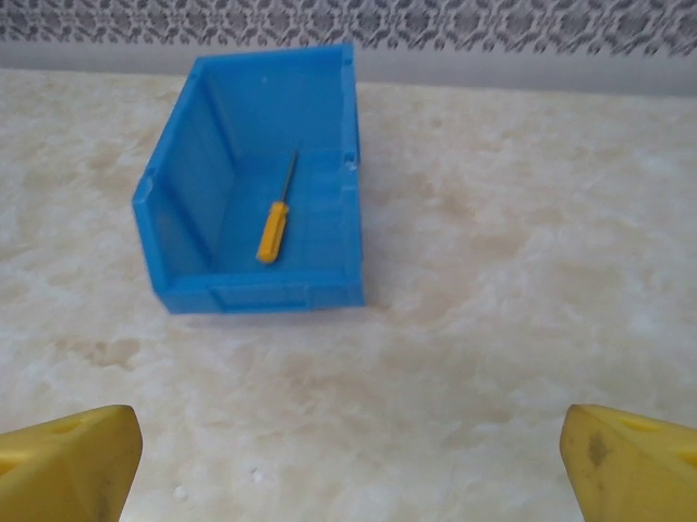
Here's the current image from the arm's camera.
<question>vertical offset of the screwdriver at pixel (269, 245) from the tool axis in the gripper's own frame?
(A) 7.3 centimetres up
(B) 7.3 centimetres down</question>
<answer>B</answer>
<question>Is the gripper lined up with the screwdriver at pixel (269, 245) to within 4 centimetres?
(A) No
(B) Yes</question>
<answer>A</answer>
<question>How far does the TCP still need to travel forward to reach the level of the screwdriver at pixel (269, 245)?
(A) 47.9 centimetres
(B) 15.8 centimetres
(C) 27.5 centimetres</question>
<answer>C</answer>
